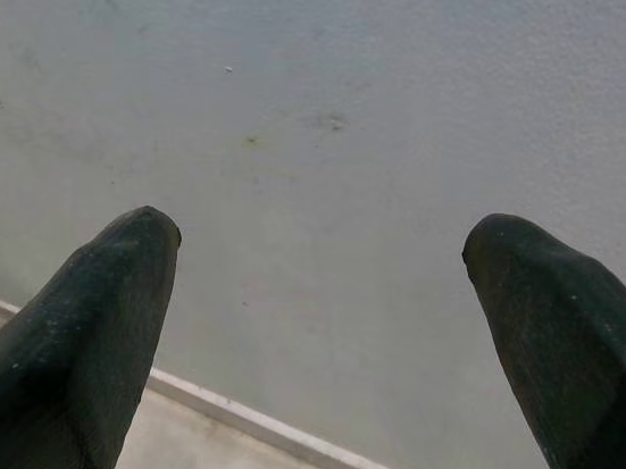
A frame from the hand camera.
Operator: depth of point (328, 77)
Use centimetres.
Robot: 29.2 cm.
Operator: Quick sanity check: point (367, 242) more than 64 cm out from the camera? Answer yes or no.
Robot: No.
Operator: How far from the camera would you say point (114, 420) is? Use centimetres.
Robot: 7.0 cm.
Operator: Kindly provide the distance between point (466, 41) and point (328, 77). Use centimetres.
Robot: 8.6 cm.
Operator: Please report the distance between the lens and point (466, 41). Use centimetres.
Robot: 24.6 cm.
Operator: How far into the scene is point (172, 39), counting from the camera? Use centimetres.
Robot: 31.9 cm.
